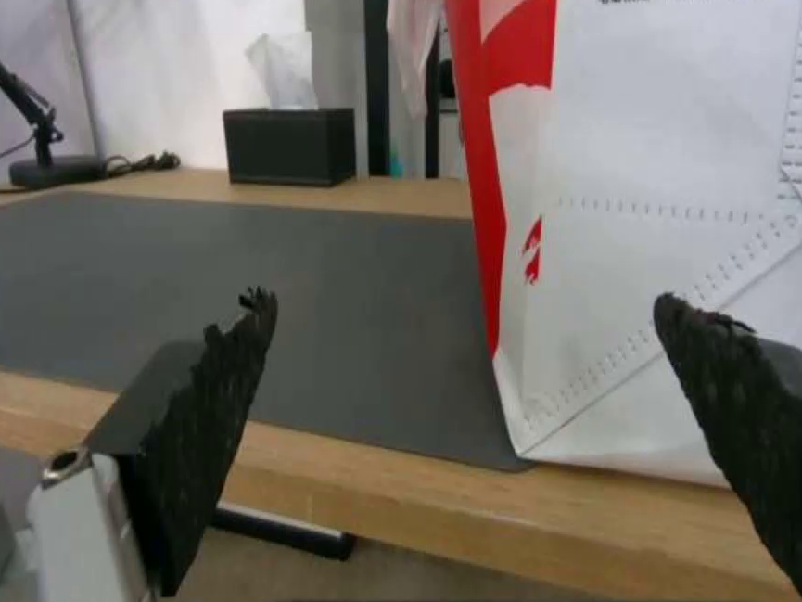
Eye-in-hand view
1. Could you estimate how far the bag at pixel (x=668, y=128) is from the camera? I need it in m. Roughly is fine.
Maybe 0.19 meters.
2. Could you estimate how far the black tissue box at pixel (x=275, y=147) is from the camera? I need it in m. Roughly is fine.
Maybe 0.79 meters.
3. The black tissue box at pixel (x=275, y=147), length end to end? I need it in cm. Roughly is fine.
About 23 centimeters.
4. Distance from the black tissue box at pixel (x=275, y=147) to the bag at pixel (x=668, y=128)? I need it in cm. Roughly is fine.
About 72 centimeters apart.
